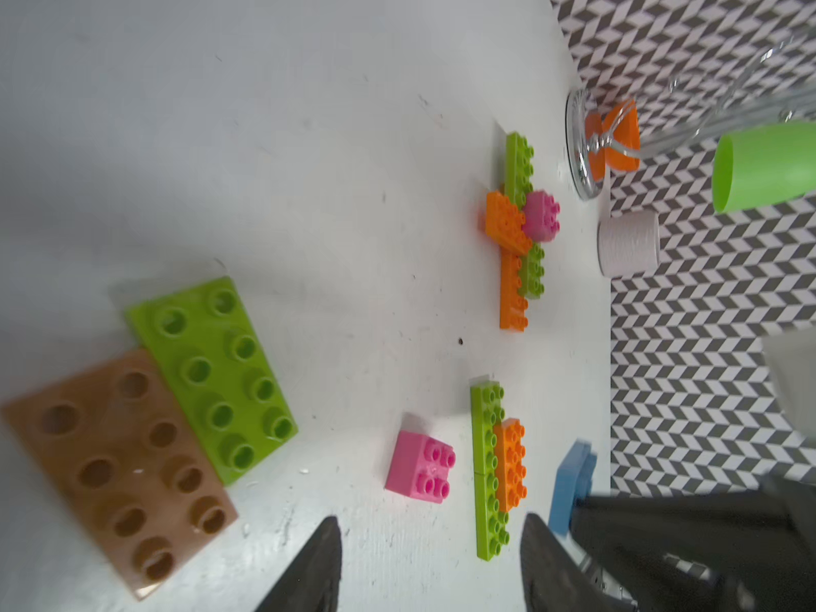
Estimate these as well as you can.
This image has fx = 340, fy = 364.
The answer for where the brown brick at pixel (118, 465) is vertically in the image relative to the lime brick at pixel (214, 371) is down.
The direction the lime brick at pixel (214, 371) must move sideways to be horizontally centred in the image is right.
To be in the horizontal centre of the wrist-camera image, the brown brick at pixel (118, 465) would need to be nudged to the right.
